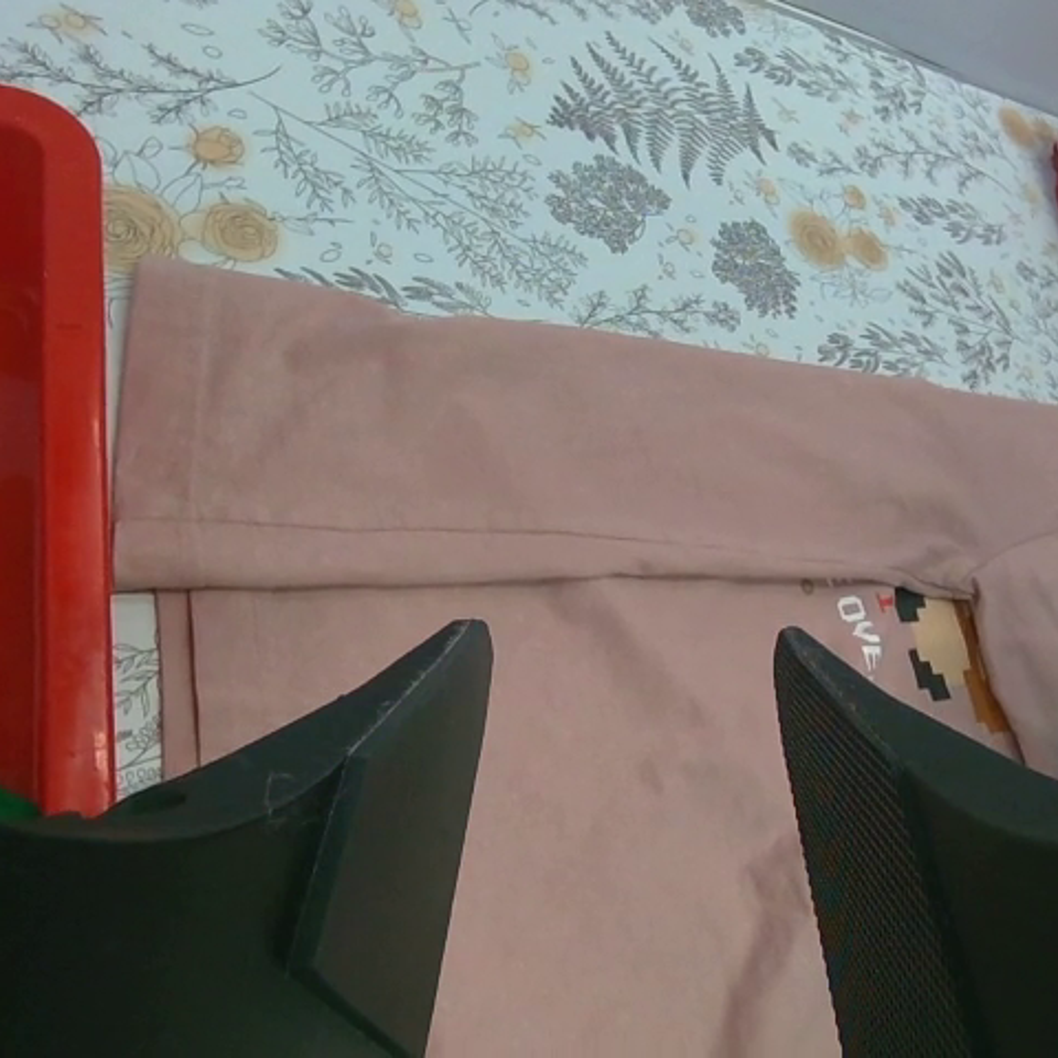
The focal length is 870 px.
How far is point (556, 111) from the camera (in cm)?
43.9
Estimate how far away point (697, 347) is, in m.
0.43
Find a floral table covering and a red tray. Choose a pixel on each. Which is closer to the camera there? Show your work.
Floral table covering: pixel (730, 175), depth ≈ 48.8 cm
Red tray: pixel (16, 384), depth ≈ 27.5 cm
Comparison: 27.5 < 48.8
Closer: red tray
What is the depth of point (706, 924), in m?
0.33
